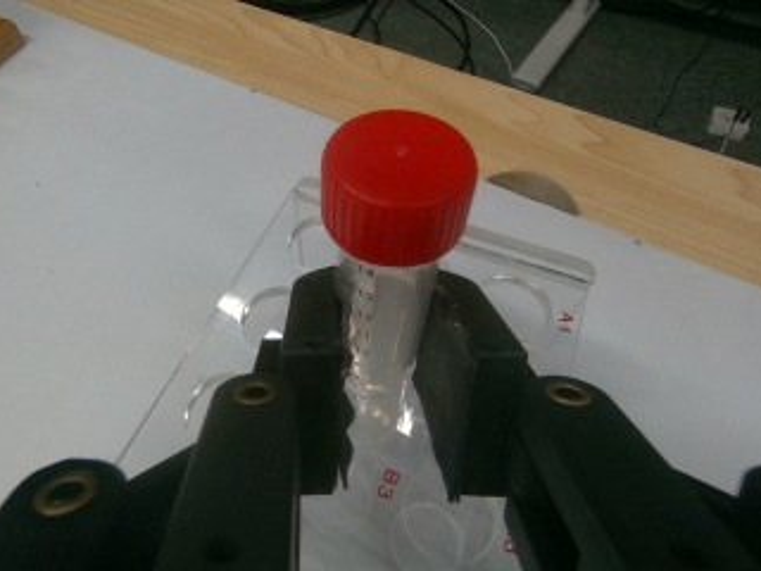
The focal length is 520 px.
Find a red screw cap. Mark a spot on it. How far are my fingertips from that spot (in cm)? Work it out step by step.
Where the fingertips would meet: at (370, 315), depth ≈ 11.2 cm
Red screw cap: at (398, 174), depth ≈ 5.4 cm
Forward = object depth − fingertip depth = 5.4 − 11.2 = -5.8 cm
Right of the fingertips ≈ -0.2 cm
Down from the fingertips ≈ -1.8 cm
Straight-line distance = √(forward² + right² + down²) = √((-5.8)² + (-0.2)² + (-1.8)²) = 6.1 cm
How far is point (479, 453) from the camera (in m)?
0.08
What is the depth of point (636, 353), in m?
0.19
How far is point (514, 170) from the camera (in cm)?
26.6
